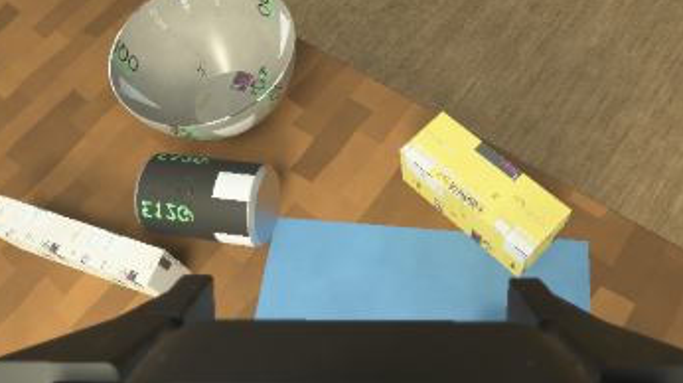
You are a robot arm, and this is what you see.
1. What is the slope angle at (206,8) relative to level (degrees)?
67
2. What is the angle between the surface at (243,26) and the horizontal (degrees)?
58
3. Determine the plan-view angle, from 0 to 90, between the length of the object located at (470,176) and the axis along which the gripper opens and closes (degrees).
46
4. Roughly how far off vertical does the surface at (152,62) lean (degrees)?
29
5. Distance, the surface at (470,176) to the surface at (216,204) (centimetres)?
21.4
